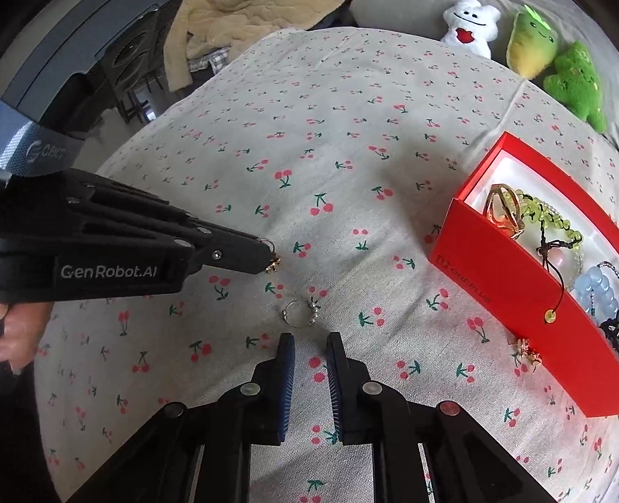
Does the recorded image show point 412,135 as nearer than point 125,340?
No

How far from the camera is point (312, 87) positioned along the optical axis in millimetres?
273

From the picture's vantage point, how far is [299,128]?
0.213 m

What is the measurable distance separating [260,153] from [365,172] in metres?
0.088

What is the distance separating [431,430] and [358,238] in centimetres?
10.9

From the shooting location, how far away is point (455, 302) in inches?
4.84

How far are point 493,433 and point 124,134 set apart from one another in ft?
7.982

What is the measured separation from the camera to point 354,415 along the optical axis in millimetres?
64

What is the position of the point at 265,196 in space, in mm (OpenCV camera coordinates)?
(-29, -38, 168)

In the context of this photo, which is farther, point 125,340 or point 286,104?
point 286,104

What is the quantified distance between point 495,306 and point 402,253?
0.208 feet

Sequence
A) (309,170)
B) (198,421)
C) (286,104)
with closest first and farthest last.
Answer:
(198,421) → (309,170) → (286,104)

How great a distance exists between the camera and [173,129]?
0.919ft

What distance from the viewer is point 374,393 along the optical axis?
0.226 ft

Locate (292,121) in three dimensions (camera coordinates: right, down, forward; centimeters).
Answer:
(-1.6, -12.7, 22.4)

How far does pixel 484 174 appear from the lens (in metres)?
0.109

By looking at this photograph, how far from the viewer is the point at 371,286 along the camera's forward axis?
0.430ft

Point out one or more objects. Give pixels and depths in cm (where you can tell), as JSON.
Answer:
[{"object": "small gold charm", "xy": [272, 265], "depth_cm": 14.2}, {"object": "cherry-print bed cover", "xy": [310, 150], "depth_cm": 18.8}, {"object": "gold earring", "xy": [526, 350]}, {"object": "silver ring", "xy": [300, 312]}, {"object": "red box", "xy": [516, 282], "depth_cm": 8.8}]
